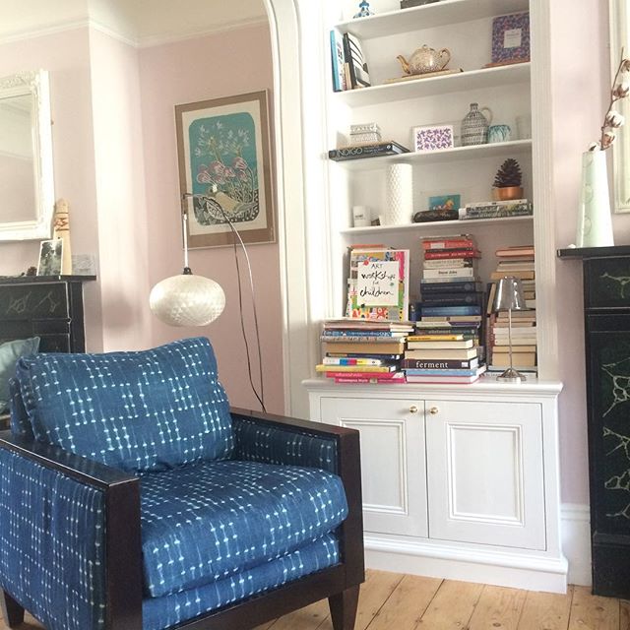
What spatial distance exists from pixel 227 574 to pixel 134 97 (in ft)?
8.85

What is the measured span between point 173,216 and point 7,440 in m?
1.86

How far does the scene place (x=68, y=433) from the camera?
199cm

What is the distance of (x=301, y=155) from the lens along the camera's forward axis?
278cm

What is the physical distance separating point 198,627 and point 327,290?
1.44 metres

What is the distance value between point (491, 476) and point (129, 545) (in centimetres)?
134

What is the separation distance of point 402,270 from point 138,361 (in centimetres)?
113

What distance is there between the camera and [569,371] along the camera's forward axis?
8.21ft

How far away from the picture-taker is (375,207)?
3.07 m

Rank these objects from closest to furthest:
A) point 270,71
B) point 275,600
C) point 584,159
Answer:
1. point 275,600
2. point 584,159
3. point 270,71

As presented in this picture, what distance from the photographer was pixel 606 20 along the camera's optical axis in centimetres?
241

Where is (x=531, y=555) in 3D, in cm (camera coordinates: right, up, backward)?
(73, -81, -244)

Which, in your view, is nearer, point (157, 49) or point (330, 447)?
point (330, 447)

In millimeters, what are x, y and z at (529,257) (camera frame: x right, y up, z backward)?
(790, 212, -2666)

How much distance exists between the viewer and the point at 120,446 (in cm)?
207

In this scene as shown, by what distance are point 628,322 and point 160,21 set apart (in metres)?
2.68

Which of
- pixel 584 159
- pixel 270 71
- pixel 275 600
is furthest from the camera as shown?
pixel 270 71

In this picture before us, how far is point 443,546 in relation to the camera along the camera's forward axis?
2553 mm

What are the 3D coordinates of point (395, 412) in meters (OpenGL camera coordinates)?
(0.29, -0.35, -2.61)

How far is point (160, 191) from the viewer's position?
3.71 m

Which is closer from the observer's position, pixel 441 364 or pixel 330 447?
pixel 330 447

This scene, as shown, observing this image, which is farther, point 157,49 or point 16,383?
point 157,49

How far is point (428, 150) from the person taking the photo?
9.30 ft
